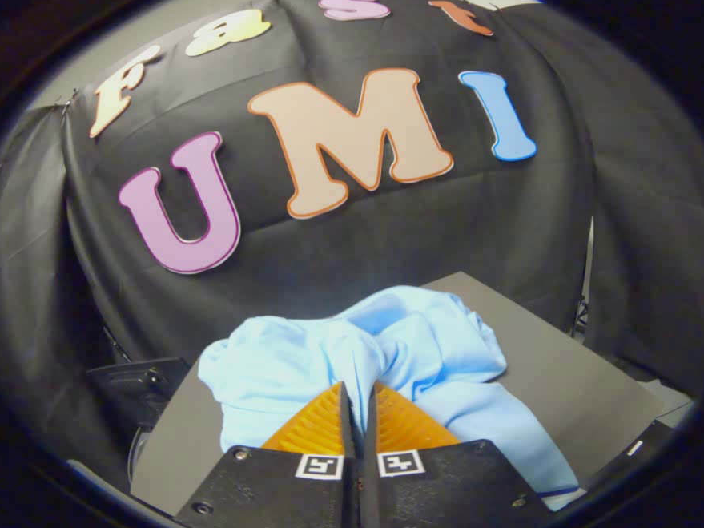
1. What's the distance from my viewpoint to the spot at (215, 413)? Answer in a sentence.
The depth is 17.8 cm.
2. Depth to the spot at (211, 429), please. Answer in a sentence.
Its depth is about 15.7 cm.
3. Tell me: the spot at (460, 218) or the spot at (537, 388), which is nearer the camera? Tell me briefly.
The spot at (537, 388).
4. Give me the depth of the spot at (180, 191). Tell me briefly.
Looks like 43.6 cm.
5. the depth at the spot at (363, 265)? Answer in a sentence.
I'd say 52.7 cm.
